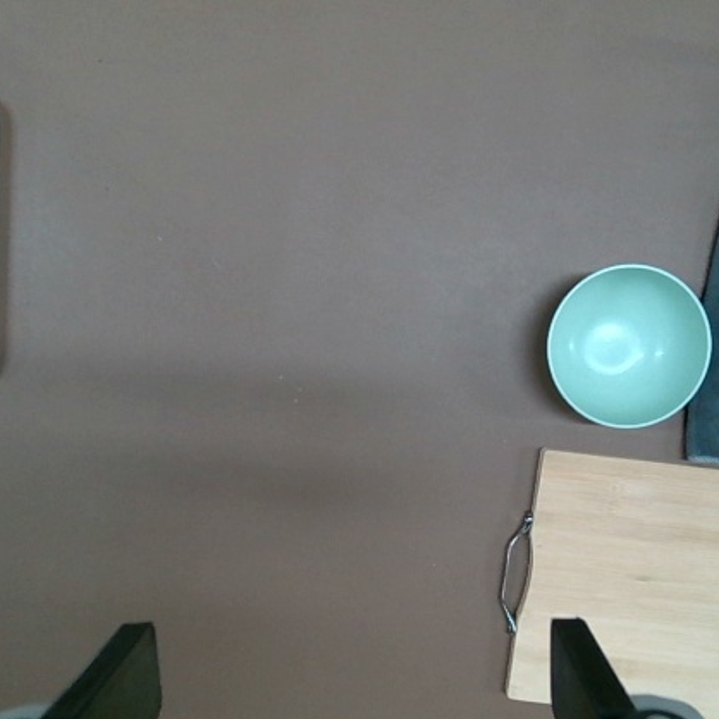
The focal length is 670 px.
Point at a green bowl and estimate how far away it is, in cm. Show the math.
Position in the image: (630, 341)
Endpoints: (547, 346), (711, 346)
Apparent size = 711 − 547 = 164 px
Physical size ≈ 13.2 cm
Distance = focal length × physical size / apparent size = 670 × 13.2 / 164 = 53.9 cm
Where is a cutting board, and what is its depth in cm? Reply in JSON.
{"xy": [639, 547], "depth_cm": 59.8}
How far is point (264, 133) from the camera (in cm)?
57.8
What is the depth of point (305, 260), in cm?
58.8
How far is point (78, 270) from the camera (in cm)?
59.2
